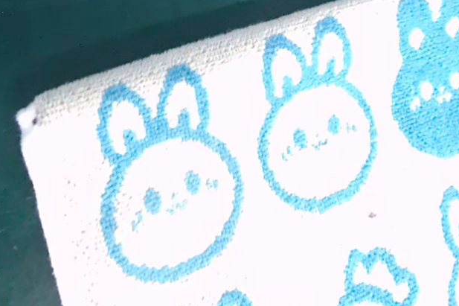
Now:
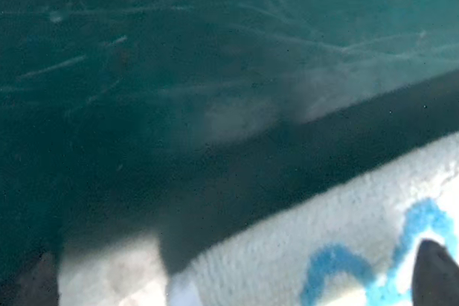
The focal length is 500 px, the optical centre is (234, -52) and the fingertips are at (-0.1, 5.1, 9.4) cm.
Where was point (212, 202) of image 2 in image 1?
[62, 72]
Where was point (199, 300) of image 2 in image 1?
[34, 110]
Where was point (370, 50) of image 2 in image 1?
out of view
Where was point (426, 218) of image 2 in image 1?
[181, 73]
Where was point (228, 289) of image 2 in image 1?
[51, 104]
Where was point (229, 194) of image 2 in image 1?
[69, 62]
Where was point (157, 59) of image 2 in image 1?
out of view
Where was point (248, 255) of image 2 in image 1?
[67, 89]
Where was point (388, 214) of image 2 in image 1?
[156, 70]
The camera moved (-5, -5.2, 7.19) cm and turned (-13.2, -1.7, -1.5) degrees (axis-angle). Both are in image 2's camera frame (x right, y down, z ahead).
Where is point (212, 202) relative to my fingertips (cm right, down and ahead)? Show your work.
Match in image 1: (62, 72)
Lens distortion: small
Without the rotation = (62, 72) rotated by (13.2, 1.7, 1.5) degrees = (81, -50)
Parallax in y = -50 - 202 = -252 px
Pixels from centre = -50 - (-52) = 2 px
Depth = (focal length * move down - pixels from centre * move ahead) / parallax = (500 * (-5.2) - 2 * 7.19) / (-252) = (-2600 - 14.38) / (-252) = -2614.38 / (-252) = 10.4 cm
Right of the camera: about -0.5 cm
Down from the camera: about 4.9 cm
Offset = (right, down, depth) - fingertips = (-0.5, 4.9, 10.4) - (-0.1, 5.1, 9.4) = (-0.4, -0.2, 1.0) cm
Would closing now pinch that exact spot? maybe
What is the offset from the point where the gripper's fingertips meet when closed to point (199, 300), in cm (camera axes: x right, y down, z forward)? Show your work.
Match in image 1: (34, 110)
Lens distortion: small
Without the rotation = (34, 110) rotated by (13.2, 1.7, 1.5) degrees = (57, -16)
Parallax in y = -16 - 300 = -316 px
Pixels from centre = -16 - (-52) = 36 px
Depth = (focal length * move down - pixels from centre * move ahead) / parallax = (500 * (-5.2) - 36 * 7.19) / (-316) = (-2600 - 258.84) / (-316) = -2858.84 / (-316) = 9.0 cm
Right of the camera: about -0.6 cm
Down from the camera: about 5.9 cm
Offset = (right, down, depth) - fingertips = (-0.6, 5.9, 9.0) - (-0.1, 5.1, 9.4) = (-0.5, 0.8, -0.4) cm
Would closing now pinch that exact spot? yes
